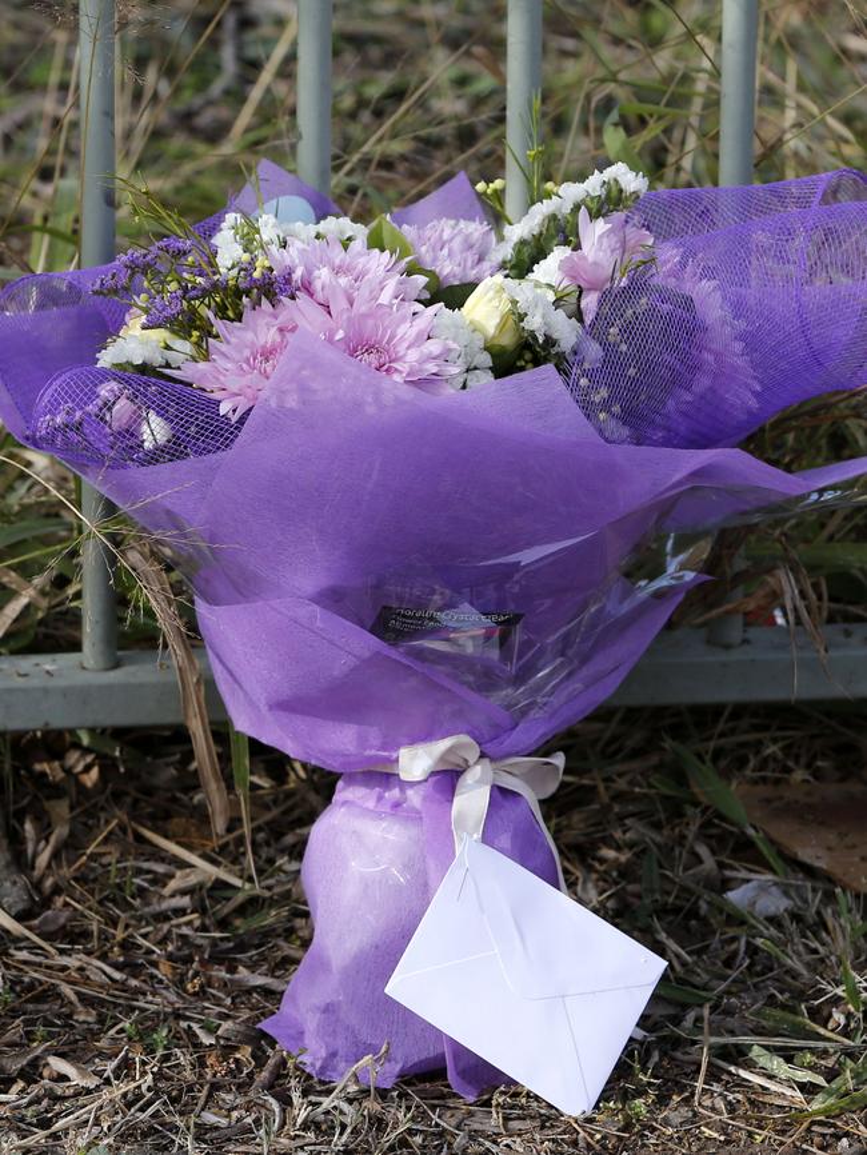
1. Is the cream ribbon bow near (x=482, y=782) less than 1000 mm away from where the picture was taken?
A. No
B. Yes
A
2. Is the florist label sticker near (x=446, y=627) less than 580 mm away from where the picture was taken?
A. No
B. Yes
A
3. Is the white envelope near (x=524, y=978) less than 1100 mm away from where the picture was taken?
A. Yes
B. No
B
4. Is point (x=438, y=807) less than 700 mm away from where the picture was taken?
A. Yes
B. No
B
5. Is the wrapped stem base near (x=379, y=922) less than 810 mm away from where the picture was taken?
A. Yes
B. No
B
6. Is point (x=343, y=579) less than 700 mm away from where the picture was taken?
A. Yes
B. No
B
